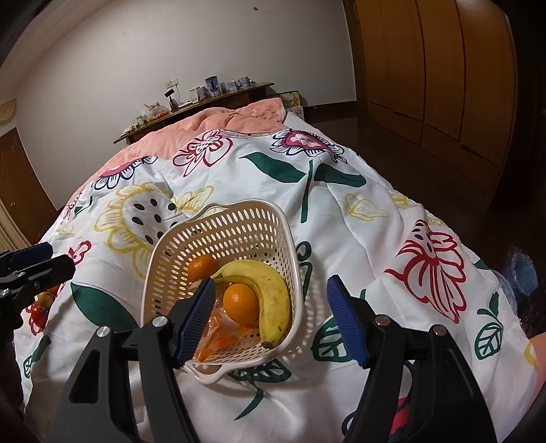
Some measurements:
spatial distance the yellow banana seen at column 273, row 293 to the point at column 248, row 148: 0.340 metres
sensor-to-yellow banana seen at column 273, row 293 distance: 0.187 metres
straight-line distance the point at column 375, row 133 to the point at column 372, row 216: 2.124 metres
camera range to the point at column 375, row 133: 1.897 metres
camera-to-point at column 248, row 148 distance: 0.432 metres
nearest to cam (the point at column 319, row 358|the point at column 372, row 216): the point at column 319, row 358
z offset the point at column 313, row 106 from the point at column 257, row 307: 2.525 metres
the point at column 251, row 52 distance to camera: 2.019 metres
